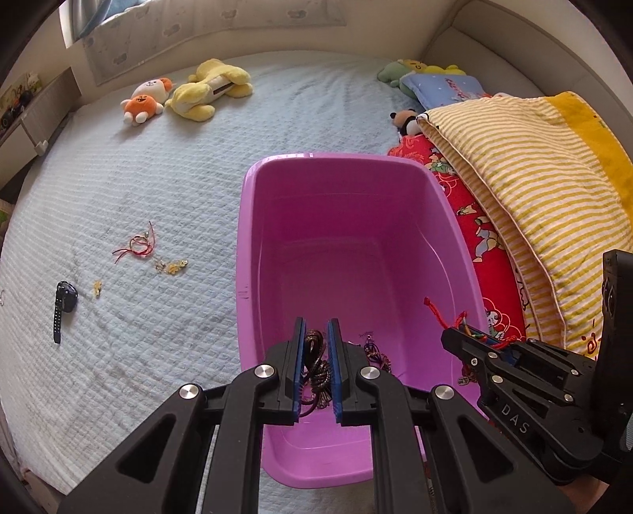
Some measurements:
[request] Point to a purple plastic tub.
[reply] (253, 253)
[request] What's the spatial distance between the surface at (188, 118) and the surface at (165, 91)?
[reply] approximately 20.1 centimeters
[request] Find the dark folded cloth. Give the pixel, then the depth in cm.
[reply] not in frame
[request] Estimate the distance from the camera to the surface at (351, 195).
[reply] approximately 34.5 centimeters
